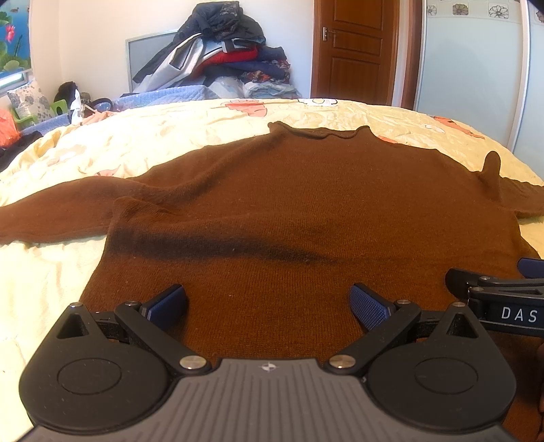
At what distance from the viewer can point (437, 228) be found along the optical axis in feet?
0.607

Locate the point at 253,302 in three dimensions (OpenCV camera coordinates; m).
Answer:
(-0.008, 0.042, 0.135)

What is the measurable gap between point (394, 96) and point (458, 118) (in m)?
1.551

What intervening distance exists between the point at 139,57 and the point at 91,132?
219.7 centimetres

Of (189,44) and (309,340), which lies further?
(189,44)

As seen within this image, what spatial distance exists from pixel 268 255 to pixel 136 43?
106.83 inches

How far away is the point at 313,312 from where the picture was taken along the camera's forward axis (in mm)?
129

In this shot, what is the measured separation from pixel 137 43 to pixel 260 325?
9.011 feet

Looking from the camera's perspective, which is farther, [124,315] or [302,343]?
[302,343]

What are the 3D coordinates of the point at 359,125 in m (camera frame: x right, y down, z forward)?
(0.177, -0.192, 0.434)

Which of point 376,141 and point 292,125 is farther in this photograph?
point 292,125

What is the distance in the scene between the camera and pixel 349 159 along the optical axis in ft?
0.941

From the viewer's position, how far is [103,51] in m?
1.736

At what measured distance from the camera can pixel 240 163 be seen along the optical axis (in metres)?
0.266

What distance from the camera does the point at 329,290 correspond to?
0.140 m

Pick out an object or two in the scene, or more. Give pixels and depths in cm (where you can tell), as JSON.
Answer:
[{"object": "pale wardrobe panel", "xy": [469, 68]}, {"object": "brown knitted sweater", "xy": [272, 204], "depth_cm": 20.9}, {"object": "pale yellow patterned cover", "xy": [50, 272], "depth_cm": 14.8}, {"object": "brown wooden door", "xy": [354, 51], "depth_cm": 192.9}]

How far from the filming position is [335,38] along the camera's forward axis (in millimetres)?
1857

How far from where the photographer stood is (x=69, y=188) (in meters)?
0.226
